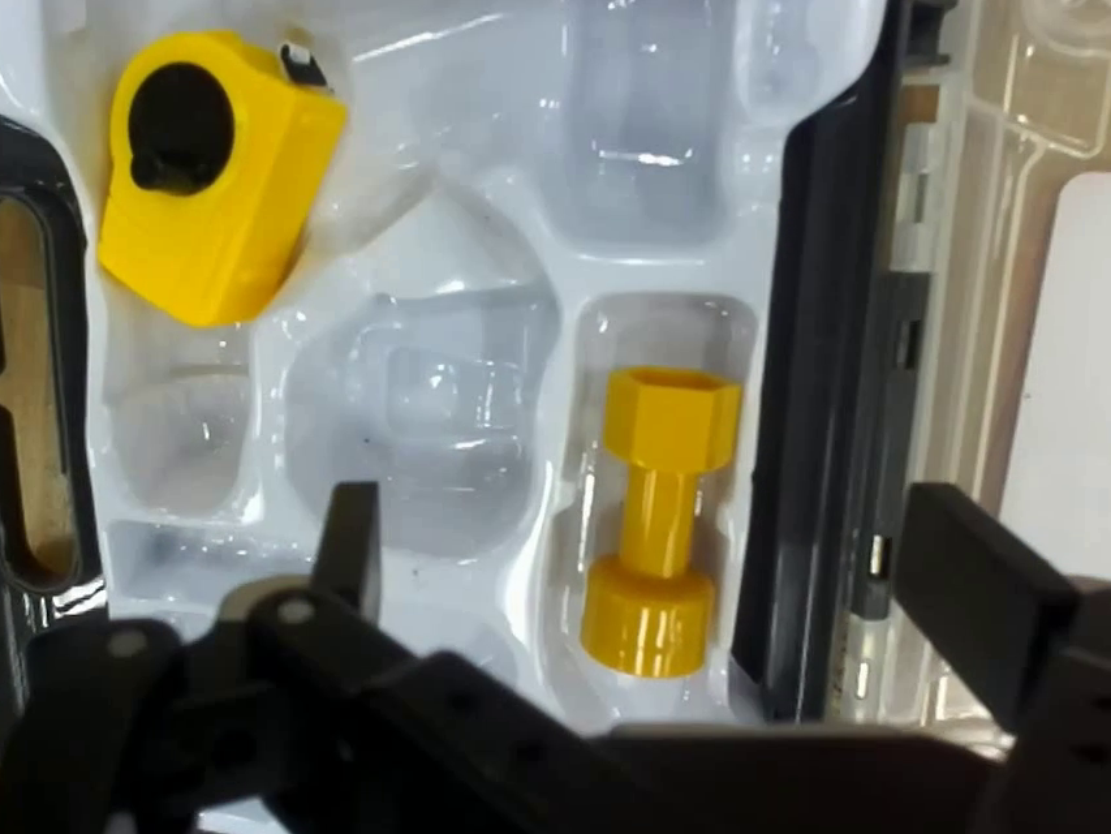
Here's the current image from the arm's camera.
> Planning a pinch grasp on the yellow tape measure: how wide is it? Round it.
2 inches.
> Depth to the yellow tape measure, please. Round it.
8 inches.
